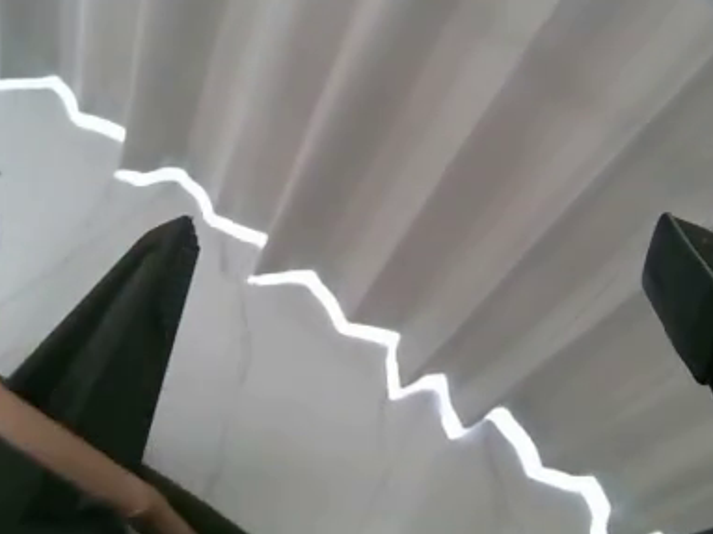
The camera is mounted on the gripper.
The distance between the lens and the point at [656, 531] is 1.4m.
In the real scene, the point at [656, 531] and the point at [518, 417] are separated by 0.4m, point to point.
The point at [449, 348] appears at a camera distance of 1.3m.
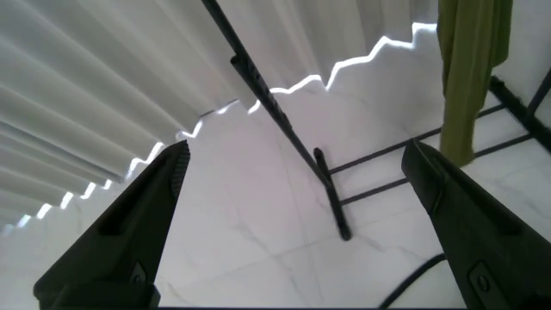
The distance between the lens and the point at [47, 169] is 1.5m.
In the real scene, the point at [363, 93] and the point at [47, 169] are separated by 1.7m, point to point.
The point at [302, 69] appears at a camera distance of 1.4m.
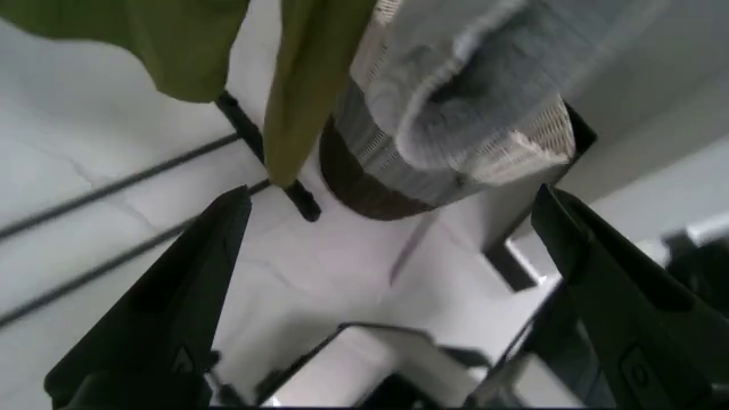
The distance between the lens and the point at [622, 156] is 1.0m.
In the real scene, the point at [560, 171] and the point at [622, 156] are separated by 0.3m, point to point.
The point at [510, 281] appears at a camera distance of 1.1m.
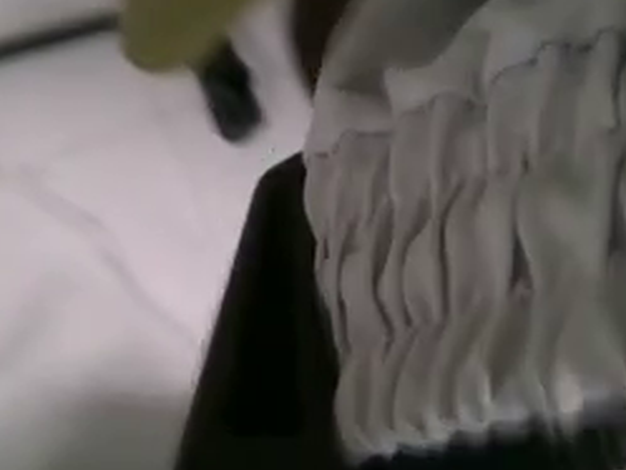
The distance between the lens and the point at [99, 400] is 0.7m.
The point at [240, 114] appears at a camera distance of 0.8m.
